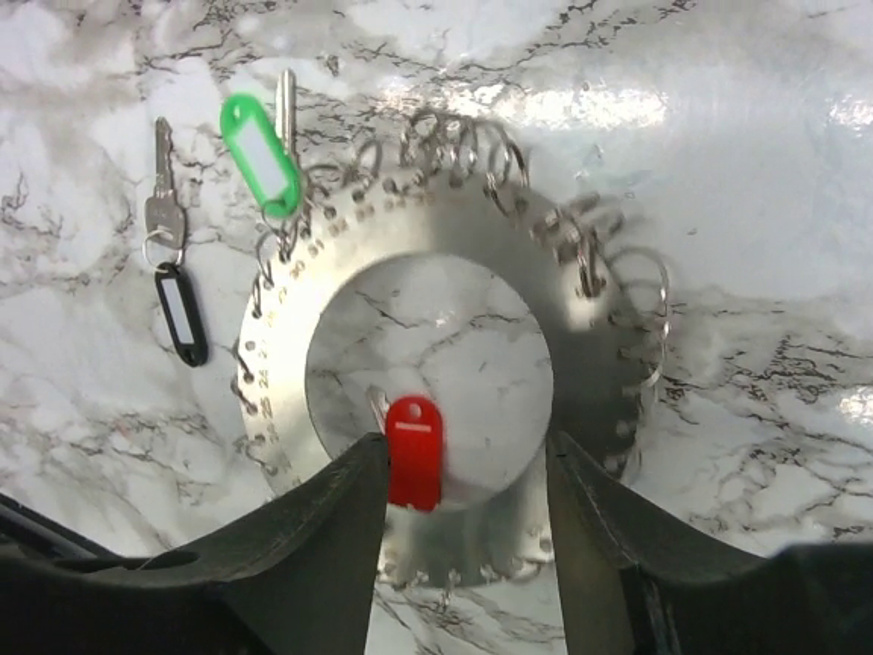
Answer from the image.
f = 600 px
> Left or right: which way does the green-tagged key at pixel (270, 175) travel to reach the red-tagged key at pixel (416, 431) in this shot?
right
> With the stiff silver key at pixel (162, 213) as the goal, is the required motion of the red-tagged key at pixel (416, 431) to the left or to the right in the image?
left
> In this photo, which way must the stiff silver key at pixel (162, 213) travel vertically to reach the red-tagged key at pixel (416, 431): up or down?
down
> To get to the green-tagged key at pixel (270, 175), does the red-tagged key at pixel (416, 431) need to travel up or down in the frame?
up
